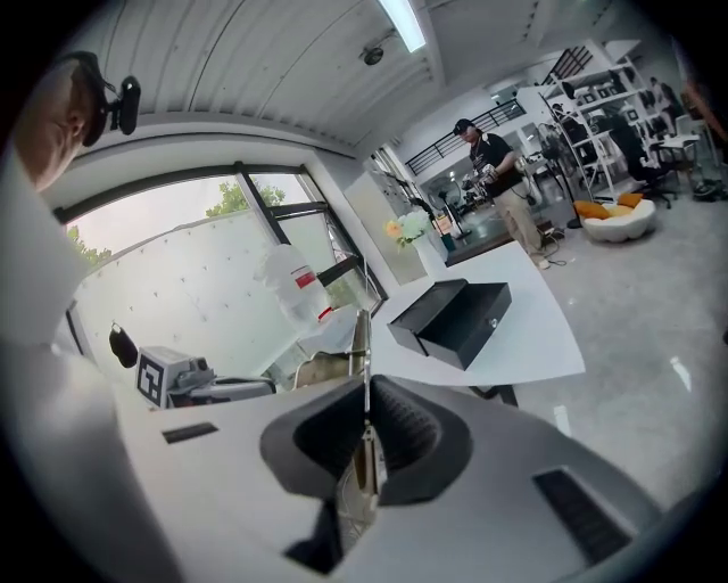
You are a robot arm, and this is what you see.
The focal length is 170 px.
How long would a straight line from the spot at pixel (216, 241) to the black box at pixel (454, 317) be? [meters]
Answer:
1.618m
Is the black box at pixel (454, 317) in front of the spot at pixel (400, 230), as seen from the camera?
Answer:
Yes
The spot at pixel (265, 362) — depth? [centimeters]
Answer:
109.5cm
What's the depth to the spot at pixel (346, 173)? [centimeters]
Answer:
223.9cm
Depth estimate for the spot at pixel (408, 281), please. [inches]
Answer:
81.5in
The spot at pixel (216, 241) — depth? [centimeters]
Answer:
106.0cm
